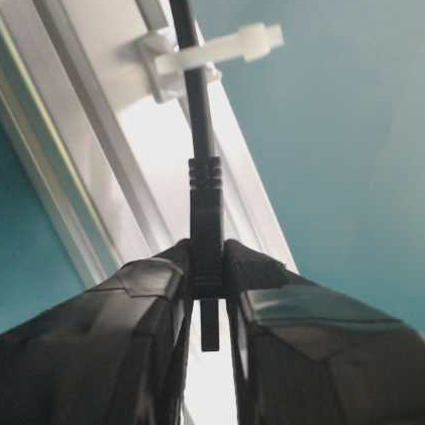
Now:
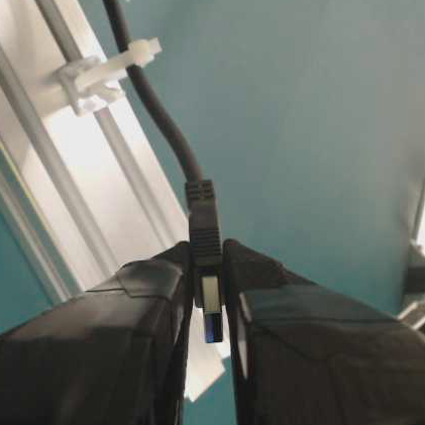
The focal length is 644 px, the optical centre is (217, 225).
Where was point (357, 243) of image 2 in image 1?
out of view
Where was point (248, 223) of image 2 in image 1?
[346, 235]
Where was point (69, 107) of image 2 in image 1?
[148, 94]
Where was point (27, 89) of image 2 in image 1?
[96, 65]
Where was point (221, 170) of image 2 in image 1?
[318, 169]
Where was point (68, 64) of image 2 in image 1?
[149, 33]
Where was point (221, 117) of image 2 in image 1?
[322, 104]
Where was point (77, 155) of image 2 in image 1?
[154, 154]
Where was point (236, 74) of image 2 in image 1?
[342, 50]
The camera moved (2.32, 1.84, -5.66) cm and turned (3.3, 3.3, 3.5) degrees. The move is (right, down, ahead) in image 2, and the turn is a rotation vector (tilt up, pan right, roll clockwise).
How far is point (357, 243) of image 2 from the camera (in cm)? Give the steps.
Match in image 1: out of view, so can't triangulate
Depth ≈ 38.6 cm
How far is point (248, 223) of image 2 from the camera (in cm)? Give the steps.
Match in image 1: (346, 235)
Lens distortion: small
With the camera's turn undone = (346, 235) rotated by (-3.3, -3.3, -3.5) degrees = (310, 265)
Shift in x = 310 - 248 = 62 px
Pixels from centre = 310 - 217 = 93 px
Depth = (focal length · move right - pixels from centre · move ahead) / shift = (644 · 2.32 - 93 · (-5.66)) / 62 = (1494.08 - (-526.38)) / 62 = 2020.46 / 62 = 32.6 cm
